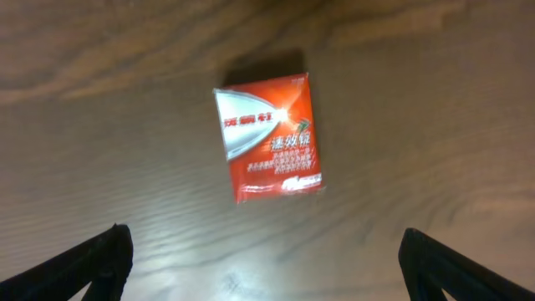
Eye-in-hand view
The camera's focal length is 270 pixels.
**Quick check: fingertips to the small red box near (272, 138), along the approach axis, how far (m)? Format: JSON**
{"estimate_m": 0.110}

